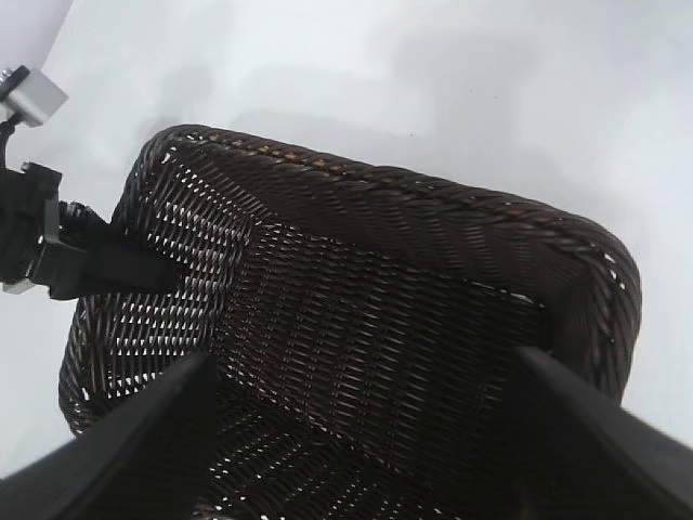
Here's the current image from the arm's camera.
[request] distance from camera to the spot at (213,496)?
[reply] about 0.269m
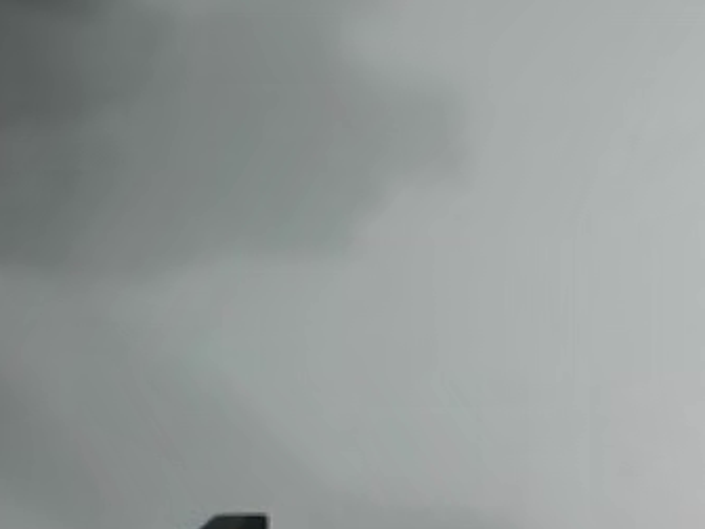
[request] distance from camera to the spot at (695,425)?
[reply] about 0.287m
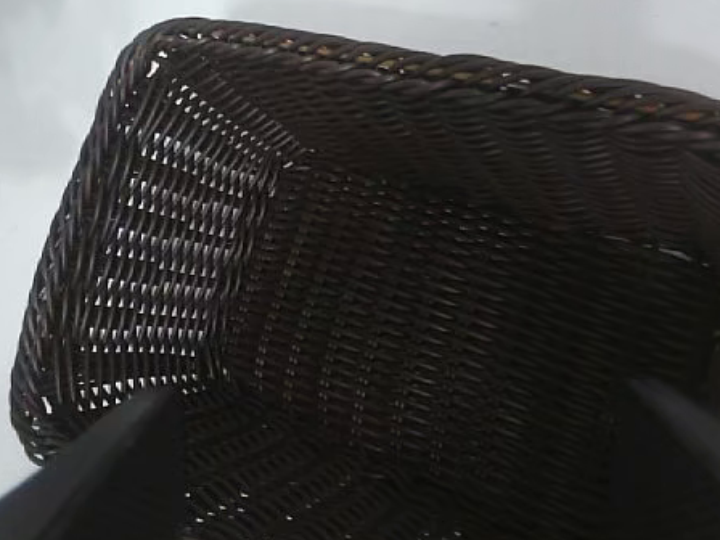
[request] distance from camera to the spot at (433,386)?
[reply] about 0.350m
